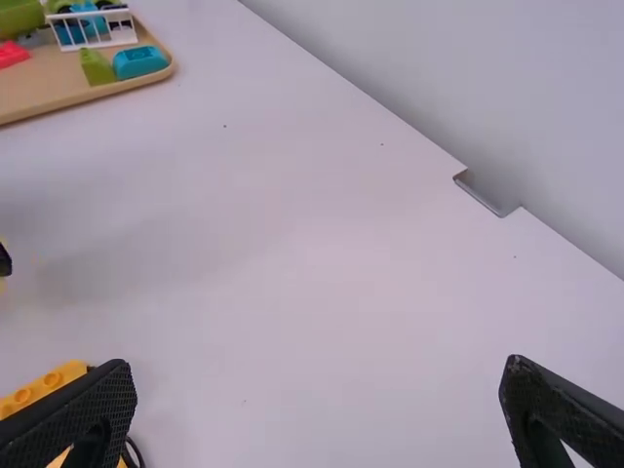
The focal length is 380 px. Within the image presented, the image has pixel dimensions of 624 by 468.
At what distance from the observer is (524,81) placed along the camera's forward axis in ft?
1.134

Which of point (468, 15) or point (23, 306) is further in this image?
point (468, 15)

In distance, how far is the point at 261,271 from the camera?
1.014 ft

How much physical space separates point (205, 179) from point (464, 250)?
24.9 cm

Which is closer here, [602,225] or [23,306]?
[23,306]

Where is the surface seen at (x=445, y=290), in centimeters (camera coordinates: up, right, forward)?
(-4.2, 10.6, 30.8)

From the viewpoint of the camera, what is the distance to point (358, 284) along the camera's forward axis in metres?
0.307

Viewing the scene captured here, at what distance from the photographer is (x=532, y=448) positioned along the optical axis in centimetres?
8.1

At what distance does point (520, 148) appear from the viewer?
0.373 metres

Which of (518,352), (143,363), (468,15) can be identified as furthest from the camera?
(468,15)

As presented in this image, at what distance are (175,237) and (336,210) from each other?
145mm

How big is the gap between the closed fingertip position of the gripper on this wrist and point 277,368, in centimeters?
17.7

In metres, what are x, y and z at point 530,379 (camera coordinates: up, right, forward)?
(-0.030, 0.047, 0.082)

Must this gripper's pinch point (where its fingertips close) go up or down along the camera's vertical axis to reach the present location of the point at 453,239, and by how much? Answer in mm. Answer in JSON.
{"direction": "up", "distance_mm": 34}

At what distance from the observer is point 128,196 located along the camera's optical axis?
1.156 ft

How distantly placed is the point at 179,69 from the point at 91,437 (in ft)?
1.656

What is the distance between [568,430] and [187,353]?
0.788 feet

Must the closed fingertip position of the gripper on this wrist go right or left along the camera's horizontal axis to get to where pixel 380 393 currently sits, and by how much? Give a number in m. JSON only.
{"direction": "right", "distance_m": 0.044}

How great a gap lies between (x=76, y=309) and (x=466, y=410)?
28.4 cm

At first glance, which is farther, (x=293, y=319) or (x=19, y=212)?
(x=19, y=212)

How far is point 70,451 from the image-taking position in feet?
0.266

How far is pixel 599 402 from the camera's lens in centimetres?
6.8

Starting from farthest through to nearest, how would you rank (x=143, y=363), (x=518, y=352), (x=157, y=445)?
(x=518, y=352), (x=143, y=363), (x=157, y=445)

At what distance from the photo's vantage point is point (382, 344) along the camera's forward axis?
276 millimetres

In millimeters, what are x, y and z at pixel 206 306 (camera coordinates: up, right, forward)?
(-51, -80, 287)

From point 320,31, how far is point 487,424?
20.55 inches

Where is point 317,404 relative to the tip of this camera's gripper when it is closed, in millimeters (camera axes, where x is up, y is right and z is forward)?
(-73, 2, 153)
